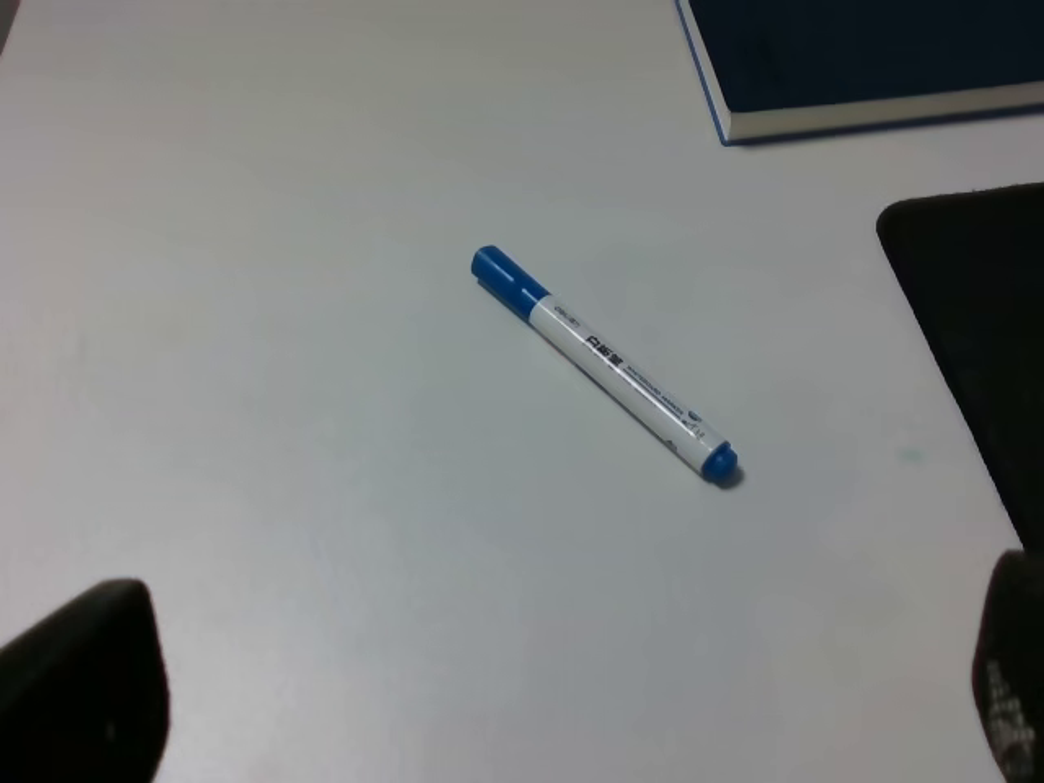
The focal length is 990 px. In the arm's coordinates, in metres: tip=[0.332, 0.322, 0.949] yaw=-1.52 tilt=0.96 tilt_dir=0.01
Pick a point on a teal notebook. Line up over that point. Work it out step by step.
Teal notebook: pixel (865, 56)
Spot straight below the gripper: below the picture
Offset right in the picture ≈ 0.174 m
Offset up in the picture ≈ 0.352 m
Picture right, in the arm's axes = (cos(yaw), sin(yaw)) = (cos(-1.52), sin(-1.52)) = (0.051, -0.999)
Picture up, in the arm's axes = (-sin(yaw), cos(yaw)) = (0.999, 0.051)
Move = offset right · picture right + offset up · picture up = 0.174 · (0.051, -0.999) + 0.352 · (0.999, 0.051) = (0.361, -0.156) m
New position = tip + move = (0.332, 0.322) + (0.361, -0.156) = (0.693, 0.166) m
Distance to move = √(0.361² + (-0.156)²) = 0.393 m
Lined up to begin with (within 0.02 m)? 0.393 ≥ 0.02, so no
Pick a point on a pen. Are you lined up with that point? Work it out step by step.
Pen: pixel (604, 364)
Spot straight below the gripper: below the picture
Offset right in the picture ≈ 0.039 m
Offset up in the picture ≈ 0.172 m
Picture right, in the arm's axes = (cos(yaw), sin(yaw)) = (cos(-1.52), sin(-1.52)) = (0.051, -0.999)
Picture up, in the arm's axes = (-sin(yaw), cos(yaw)) = (0.999, 0.051)
Move = offset right · picture right + offset up · picture up = 0.039 · (0.051, -0.999) + 0.172 · (0.999, 0.051) = (0.174, -0.030) m
New position = tip + move = (0.332, 0.322) + (0.174, -0.030) = (0.506, 0.292) m
Distance to move = √(0.174² + (-0.030)²) = 0.177 m
Lined up (within 0.02 m)? 0.177 ≥ 0.02, so no
